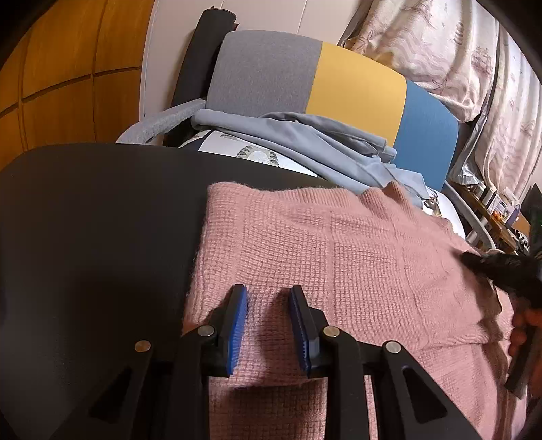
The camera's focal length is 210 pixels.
What distance separates the point at (129, 339) from the camera?
9.1 cm

In this photo, does the point at (384, 351) lie less than 14 cm from the point the shot was taken from?
yep

Find the distance between the point at (117, 154) and the point at (129, 339).
28.5 cm

Say the depth of the point at (336, 333).
7.4 cm

60 cm — is the point at (117, 154) closer than that to the camera?
yep

